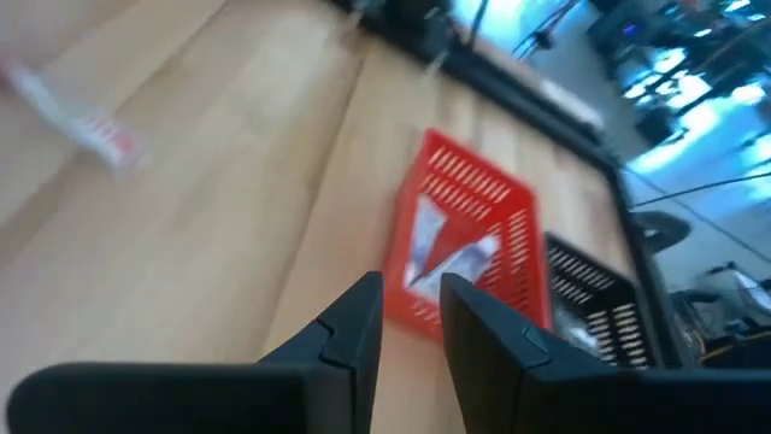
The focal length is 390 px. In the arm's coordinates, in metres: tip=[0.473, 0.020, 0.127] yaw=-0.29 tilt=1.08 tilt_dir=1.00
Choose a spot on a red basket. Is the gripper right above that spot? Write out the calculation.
Red basket: pixel (486, 200)
Where the gripper would land: (277, 393)
Error right in the image ~ 0.148 m
Error up in the image ~ 0.171 m
Image right, in the arm's axes = (cos(yaw), sin(yaw)) = (cos(-0.29), sin(-0.29)) = (0.958, -0.286)
Image up, in the arm's axes = (-sin(yaw), cos(yaw)) = (0.286, 0.958)
Move = error right * image right + error up * image up = 0.148 * (0.958, -0.286) + 0.171 * (0.286, 0.958) = (0.191, 0.121) m
Target = tip + move = (0.473, 0.020) + (0.191, 0.121) = (0.664, 0.141) m
Length of the move = sqrt(0.191**2 + 0.121**2) = 0.226 m
Lined up (within 0.02 m)? 0.226 >= 0.02, so no
